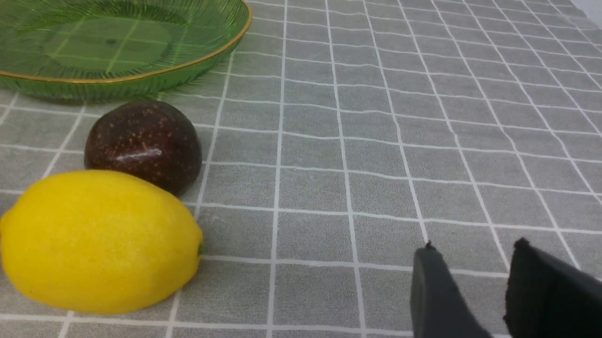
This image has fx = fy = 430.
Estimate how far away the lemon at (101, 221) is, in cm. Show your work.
Real size ≈ 6.6 cm
Opposite edges: (101, 170), (101, 314)
Apparent size = 314 - 170 = 144 px
Depth = focal length * real size / apparent size = 430 * 6.6 / 144 = 19.7 cm
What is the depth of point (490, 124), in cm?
37.6
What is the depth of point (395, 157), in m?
0.328
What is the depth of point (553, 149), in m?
0.362
